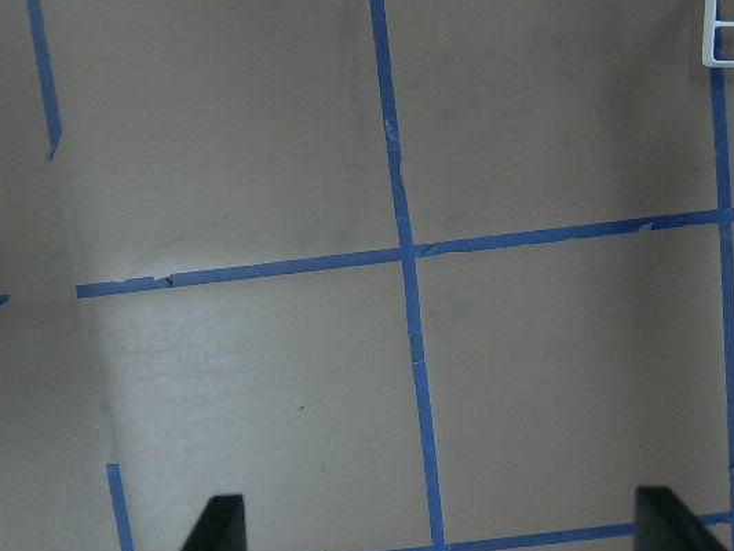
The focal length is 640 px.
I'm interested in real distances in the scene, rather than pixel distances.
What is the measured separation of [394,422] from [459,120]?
233 millimetres

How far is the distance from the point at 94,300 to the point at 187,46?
0.201m

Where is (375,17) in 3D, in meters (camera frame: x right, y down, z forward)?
(0.006, -0.185, 0.458)

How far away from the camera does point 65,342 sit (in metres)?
0.495

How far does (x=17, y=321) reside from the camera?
1.620 feet

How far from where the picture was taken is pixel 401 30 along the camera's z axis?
45.8cm

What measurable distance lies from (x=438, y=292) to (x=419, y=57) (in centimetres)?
17.2

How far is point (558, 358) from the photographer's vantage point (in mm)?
485

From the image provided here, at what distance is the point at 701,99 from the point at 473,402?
0.920 feet

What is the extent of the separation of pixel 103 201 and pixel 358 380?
0.761 ft

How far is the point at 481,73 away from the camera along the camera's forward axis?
0.460 meters

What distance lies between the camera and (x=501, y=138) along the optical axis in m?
0.466

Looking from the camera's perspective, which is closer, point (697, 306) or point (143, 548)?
point (697, 306)

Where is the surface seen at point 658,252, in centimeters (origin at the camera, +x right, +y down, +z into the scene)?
(21.9, -1.7, 47.3)

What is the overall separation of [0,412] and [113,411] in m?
0.088

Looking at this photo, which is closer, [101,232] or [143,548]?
[101,232]

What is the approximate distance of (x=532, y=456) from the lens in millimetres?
496

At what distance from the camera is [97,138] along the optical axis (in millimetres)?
475

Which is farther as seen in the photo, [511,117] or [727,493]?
[727,493]

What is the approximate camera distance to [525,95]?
46.1 cm

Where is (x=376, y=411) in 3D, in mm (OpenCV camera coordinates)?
(8, 105, 495)
